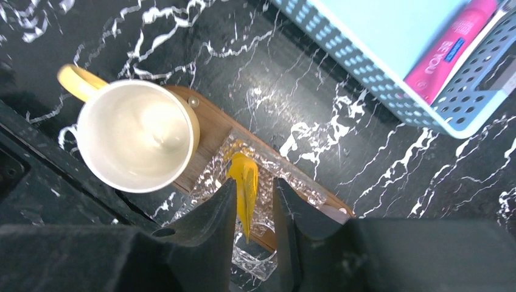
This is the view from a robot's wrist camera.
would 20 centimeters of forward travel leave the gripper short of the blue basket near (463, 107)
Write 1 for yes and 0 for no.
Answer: 0
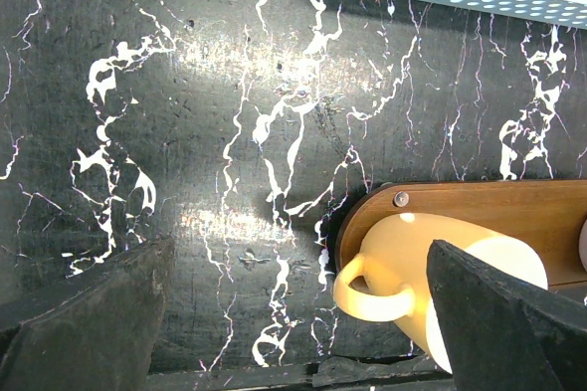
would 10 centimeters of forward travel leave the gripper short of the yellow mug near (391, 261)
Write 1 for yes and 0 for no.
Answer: 0
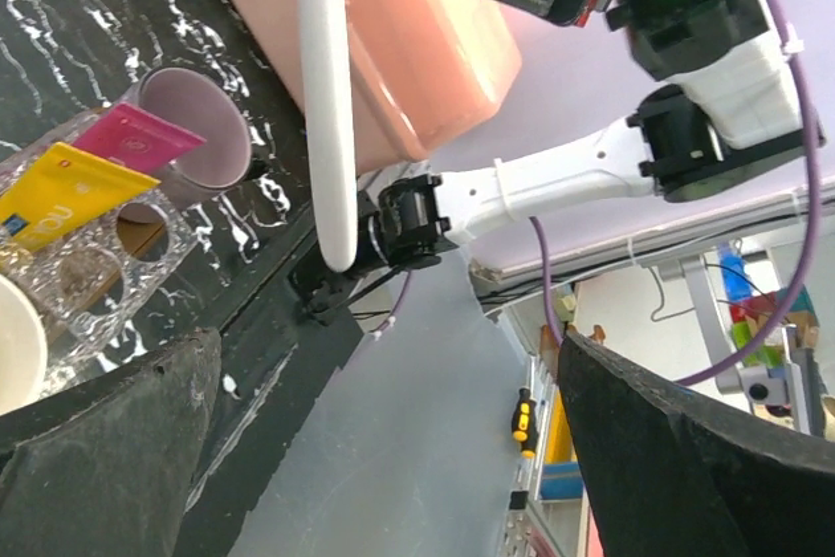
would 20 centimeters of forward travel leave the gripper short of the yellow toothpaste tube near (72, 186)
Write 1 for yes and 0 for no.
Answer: 0
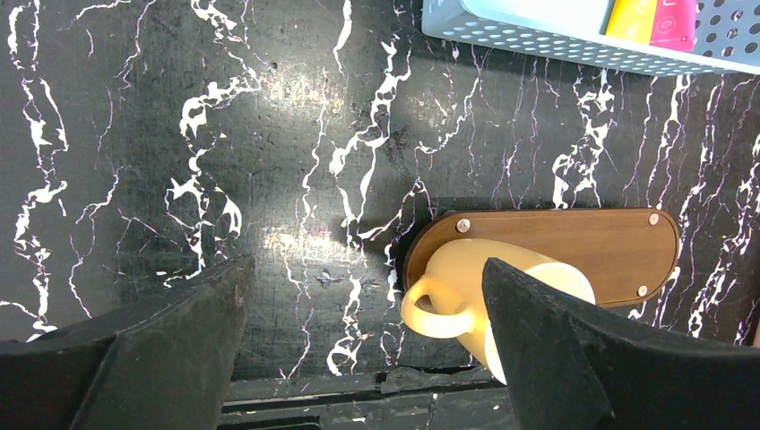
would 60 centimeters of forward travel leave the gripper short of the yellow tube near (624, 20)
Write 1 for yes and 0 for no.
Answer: 0
